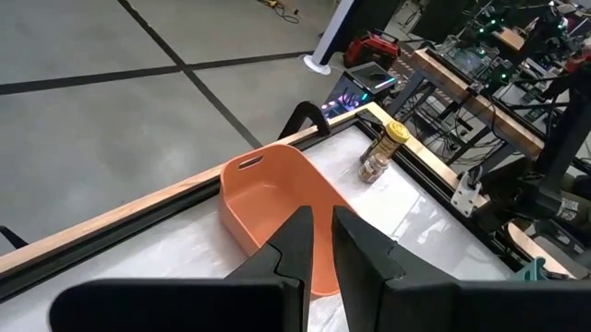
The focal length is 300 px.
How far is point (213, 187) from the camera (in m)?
0.430
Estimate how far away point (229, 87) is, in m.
2.090
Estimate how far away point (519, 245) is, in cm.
65.4
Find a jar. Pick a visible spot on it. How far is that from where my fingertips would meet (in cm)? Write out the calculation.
Where the fingertips would meet: pixel (325, 221), depth ≈ 11.0 cm
Jar: pixel (374, 166), depth ≈ 59.0 cm
Ahead = object depth - fingertip depth = 59.0 - 11.0 = 48.0 cm
Right of the fingertips ≈ 14.1 cm
Down from the fingertips ≈ -2.4 cm
Total distance = sqrt(ahead^2 + right^2 + down^2) = sqrt(48.0^2 + 14.1^2 + (-2.4)^2) = 50.1 cm
